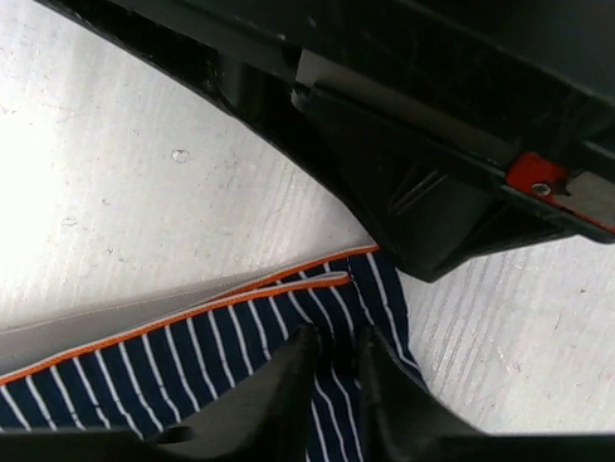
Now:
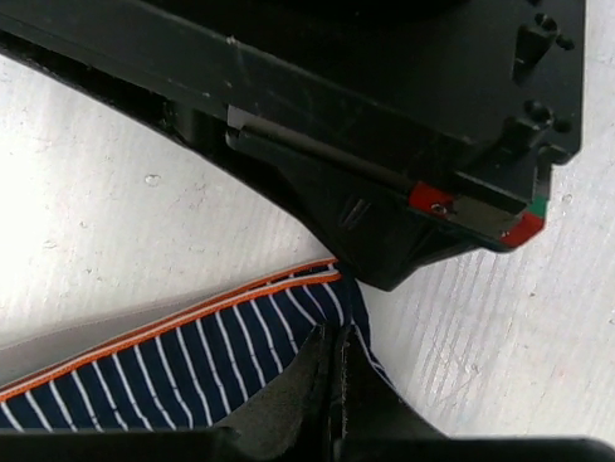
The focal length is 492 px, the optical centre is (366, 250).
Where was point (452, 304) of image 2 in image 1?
[496, 298]
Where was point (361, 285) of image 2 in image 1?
[401, 275]
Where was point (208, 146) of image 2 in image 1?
[254, 113]
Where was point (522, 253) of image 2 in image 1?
[574, 246]
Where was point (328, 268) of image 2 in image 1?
[367, 257]
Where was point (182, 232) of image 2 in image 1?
[211, 213]
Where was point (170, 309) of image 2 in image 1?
[195, 296]
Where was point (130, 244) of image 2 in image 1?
[154, 224]
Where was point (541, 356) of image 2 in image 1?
[588, 357]
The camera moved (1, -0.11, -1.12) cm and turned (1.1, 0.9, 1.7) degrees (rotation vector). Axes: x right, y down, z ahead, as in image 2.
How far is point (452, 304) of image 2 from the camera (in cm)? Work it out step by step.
Same point in image 1: (496, 298)
Lens distortion: small
Without the rotation = (496, 298) rotated by (-1.1, -0.9, -1.7) degrees = (490, 304)
Parallax in x = 490 − 452 = 38 px
Pixels from centre = 490 − 366 = 124 px
Depth = (focal length × move right − pixels from centre × move ahead) / parallax = (492 × 1 − 124 × (-1.12)) / 38 = (492 − (-138.88)) / 38 = 630.88 / 38 = 16.6 cm
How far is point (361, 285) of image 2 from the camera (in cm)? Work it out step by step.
Same point in image 1: (401, 275)
Lens distortion: small
Without the rotation = (401, 275) rotated by (-1.1, -0.9, -1.7) degrees = (394, 284)
Parallax in x = 394 − 361 = 33 px
Pixels from centre = 394 − 366 = 28 px
Depth = (focal length × move right − pixels from centre × move ahead) / parallax = (492 × 1 − 28 × (-1.12)) / 33 = (492 − (-31.36)) / 33 = 523.36 / 33 = 15.9 cm
